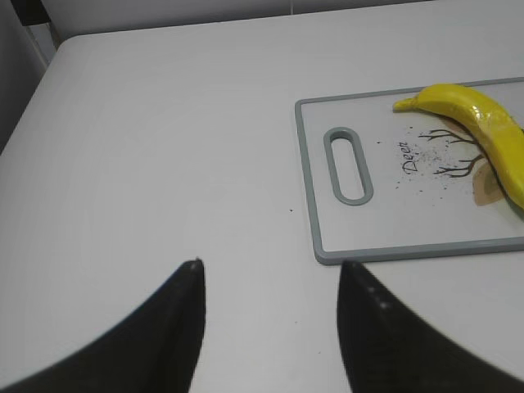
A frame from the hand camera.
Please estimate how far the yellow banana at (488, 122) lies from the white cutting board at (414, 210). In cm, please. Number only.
12.4
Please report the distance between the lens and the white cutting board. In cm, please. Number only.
39.0
